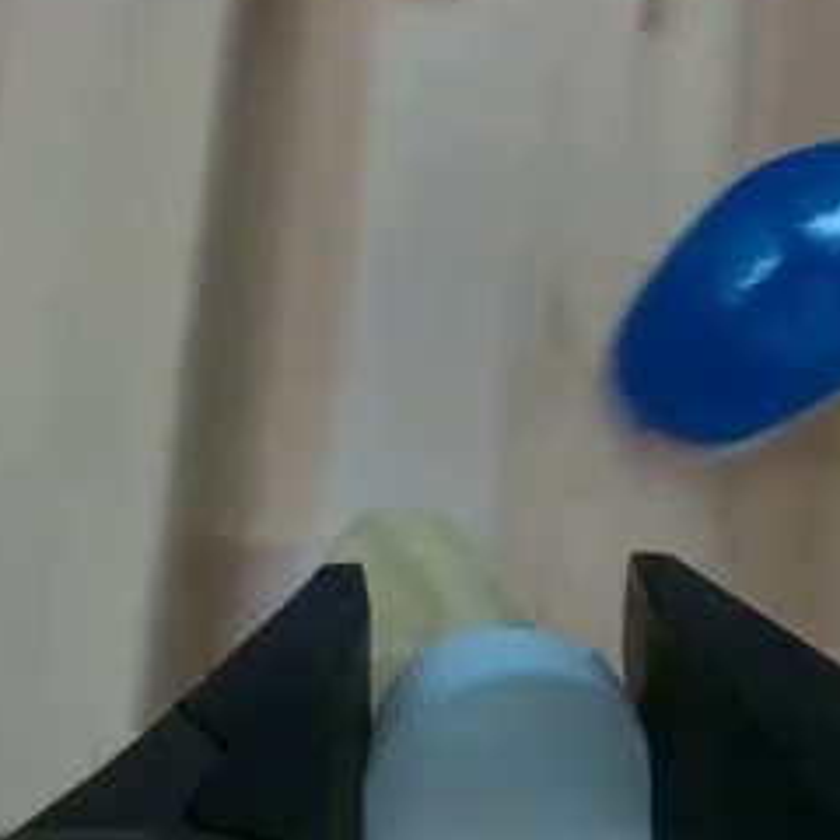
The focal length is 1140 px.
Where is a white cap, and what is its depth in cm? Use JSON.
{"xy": [512, 743], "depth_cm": 9.3}
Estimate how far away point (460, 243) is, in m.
0.296
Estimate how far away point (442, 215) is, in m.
0.298
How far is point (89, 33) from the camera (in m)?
0.267
